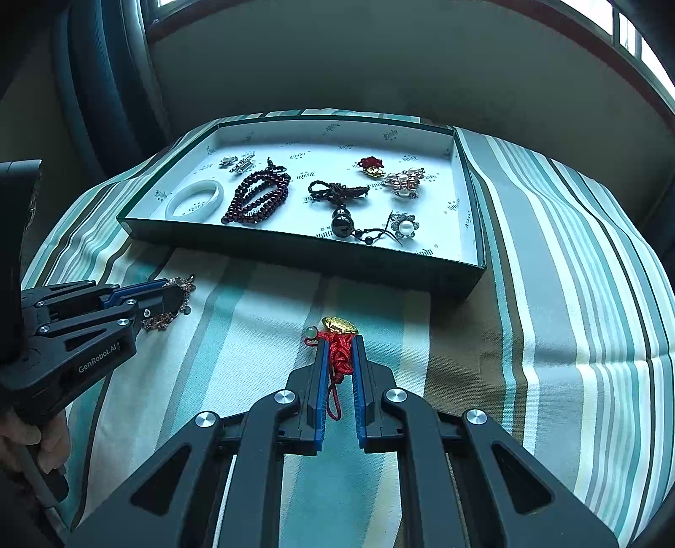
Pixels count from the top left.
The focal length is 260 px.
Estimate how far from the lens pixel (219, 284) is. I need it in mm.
176 mm

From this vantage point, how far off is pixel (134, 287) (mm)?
134 mm

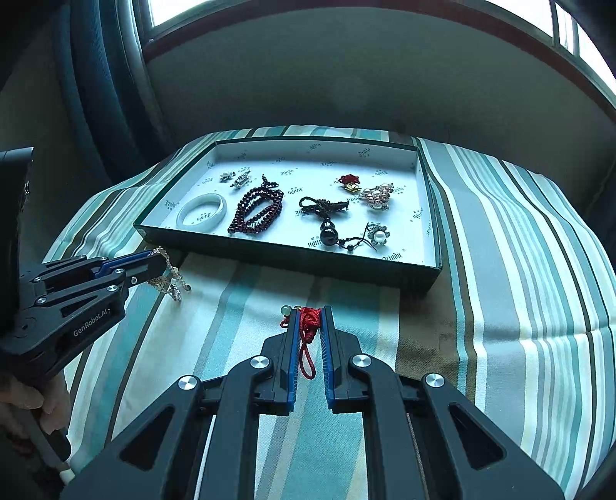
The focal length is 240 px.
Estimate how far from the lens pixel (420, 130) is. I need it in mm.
600 mm

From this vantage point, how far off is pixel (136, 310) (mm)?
192 mm

